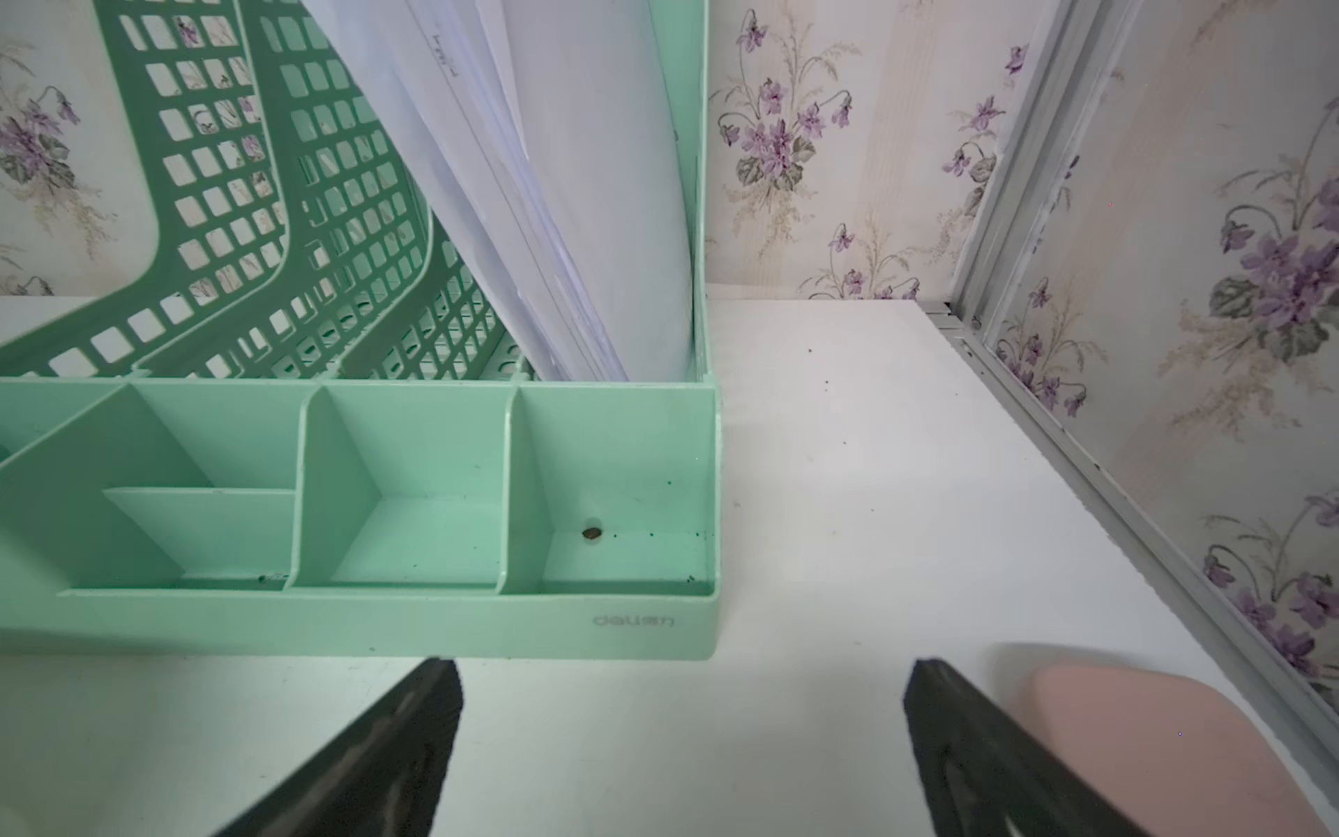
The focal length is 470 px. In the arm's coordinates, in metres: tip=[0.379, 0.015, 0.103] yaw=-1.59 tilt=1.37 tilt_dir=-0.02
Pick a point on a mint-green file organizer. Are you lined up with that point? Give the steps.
Mint-green file organizer: pixel (362, 623)
Where the gripper would land if lowered vertically: (671, 827)
Gap right in the image: about -0.120 m
Gap up in the image: about 0.052 m
Image right, in the arm's axes = (cos(yaw), sin(yaw)) = (cos(-1.59), sin(-1.59)) = (-0.019, -1.000)
Image up, in the arm's axes = (-sin(yaw), cos(yaw)) = (1.000, -0.019)
Move = gap right * image right + gap up * image up = -0.120 * (-0.019, -1.000) + 0.052 * (1.000, -0.019) = (0.054, 0.119) m
Target = tip + move = (0.379, 0.015) + (0.054, 0.119) = (0.433, 0.134) m
Distance to move = sqrt(0.054^2 + 0.119^2) = 0.131 m
Lined up (within 0.02 m)? 0.131 >= 0.02, so no
